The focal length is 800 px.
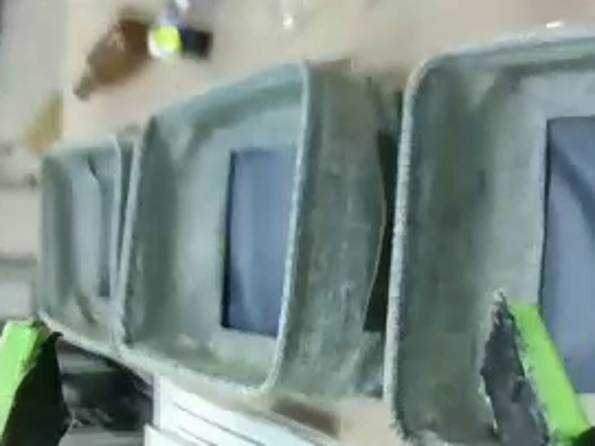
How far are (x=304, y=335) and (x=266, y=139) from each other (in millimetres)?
250

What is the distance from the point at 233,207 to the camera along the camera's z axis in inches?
28.73

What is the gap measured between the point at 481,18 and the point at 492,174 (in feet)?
0.346

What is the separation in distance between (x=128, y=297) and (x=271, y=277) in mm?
136

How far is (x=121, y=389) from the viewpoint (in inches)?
98.54

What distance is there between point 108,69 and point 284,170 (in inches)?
15.26

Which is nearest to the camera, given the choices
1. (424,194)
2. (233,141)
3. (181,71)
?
(424,194)

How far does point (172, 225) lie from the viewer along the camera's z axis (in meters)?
0.744

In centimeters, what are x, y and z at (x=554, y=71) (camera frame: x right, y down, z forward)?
(14.5, -8.2, 42.7)

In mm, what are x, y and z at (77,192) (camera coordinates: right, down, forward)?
(-285, -38, 1015)

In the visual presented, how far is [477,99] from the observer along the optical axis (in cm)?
45.1

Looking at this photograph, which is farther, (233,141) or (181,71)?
(181,71)

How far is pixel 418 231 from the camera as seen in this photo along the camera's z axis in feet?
1.435

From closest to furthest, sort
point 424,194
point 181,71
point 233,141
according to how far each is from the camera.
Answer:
point 424,194 < point 233,141 < point 181,71

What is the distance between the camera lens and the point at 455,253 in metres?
0.464

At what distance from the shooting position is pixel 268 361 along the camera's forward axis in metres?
0.633

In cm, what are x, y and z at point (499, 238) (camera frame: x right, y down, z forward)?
(12.0, 1.0, 46.4)

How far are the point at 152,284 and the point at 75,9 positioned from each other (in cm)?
58.3

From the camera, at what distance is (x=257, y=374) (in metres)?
0.580

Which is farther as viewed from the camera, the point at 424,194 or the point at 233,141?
the point at 233,141

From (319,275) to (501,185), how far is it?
12.2 centimetres

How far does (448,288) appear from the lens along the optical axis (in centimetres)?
46.2
